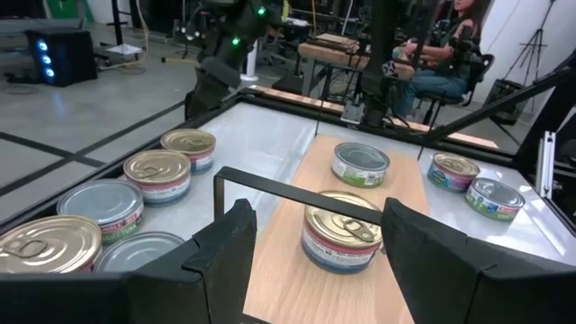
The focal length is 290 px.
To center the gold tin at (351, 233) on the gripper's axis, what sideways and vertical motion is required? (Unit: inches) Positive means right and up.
2, -4
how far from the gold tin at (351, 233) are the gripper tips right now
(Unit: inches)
7
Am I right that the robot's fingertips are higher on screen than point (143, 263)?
yes
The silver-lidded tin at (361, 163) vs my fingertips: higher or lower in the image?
higher
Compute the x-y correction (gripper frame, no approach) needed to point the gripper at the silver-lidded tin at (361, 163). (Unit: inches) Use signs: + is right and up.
4, -4
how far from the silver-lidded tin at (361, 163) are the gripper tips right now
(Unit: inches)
14
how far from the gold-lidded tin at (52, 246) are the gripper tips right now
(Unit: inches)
12
